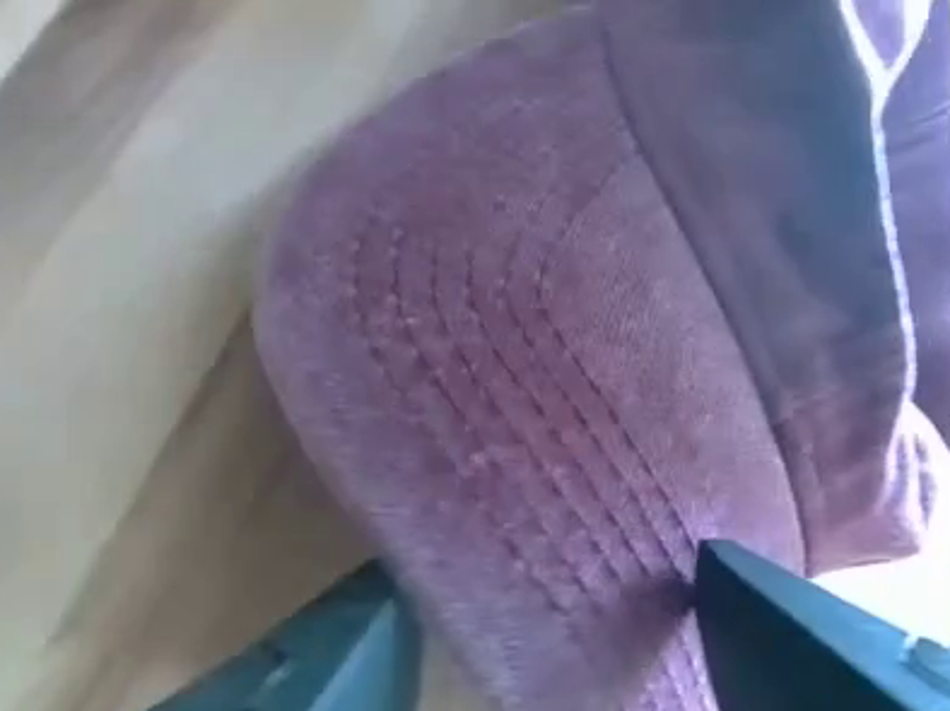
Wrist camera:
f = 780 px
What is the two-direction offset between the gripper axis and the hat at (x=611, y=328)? right 0.5 cm, up 3.2 cm
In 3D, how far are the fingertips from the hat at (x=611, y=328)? 3.3 cm
